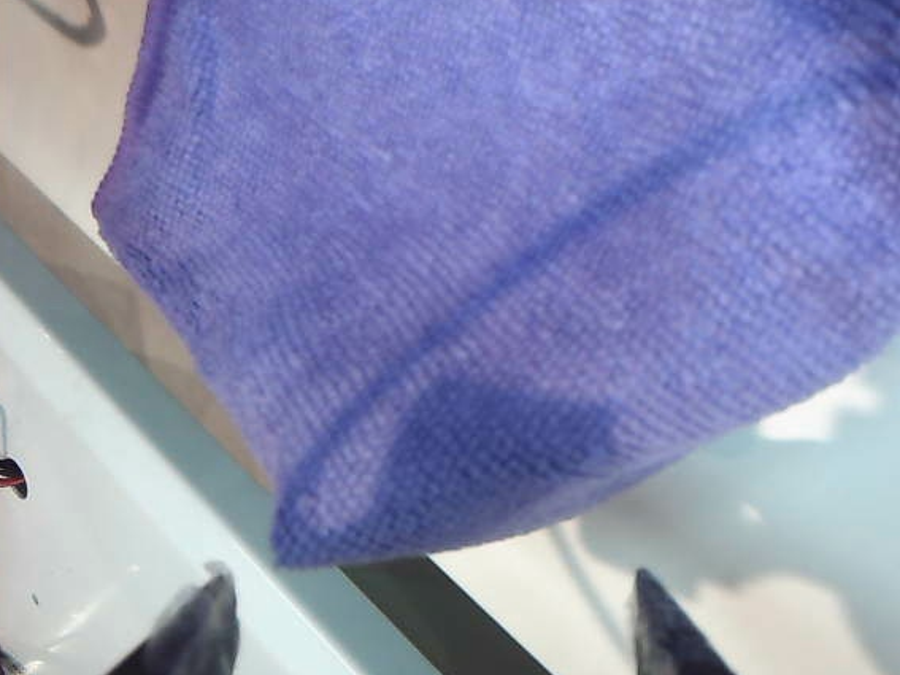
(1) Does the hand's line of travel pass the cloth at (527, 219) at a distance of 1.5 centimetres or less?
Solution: No
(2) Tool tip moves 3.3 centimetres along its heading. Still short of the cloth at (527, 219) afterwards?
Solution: Yes
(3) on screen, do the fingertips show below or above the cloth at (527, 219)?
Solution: Below
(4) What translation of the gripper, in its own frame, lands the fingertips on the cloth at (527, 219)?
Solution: 1.2 centimetres right, 2.6 centimetres up, 5.5 centimetres forward
